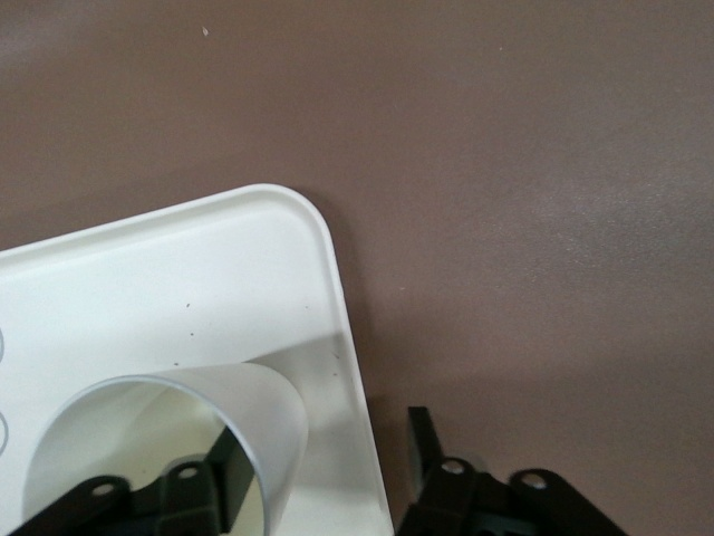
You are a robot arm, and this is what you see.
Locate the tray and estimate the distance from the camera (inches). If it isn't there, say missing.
[200, 279], 8.2 inches
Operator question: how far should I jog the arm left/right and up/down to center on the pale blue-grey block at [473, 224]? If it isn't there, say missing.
missing
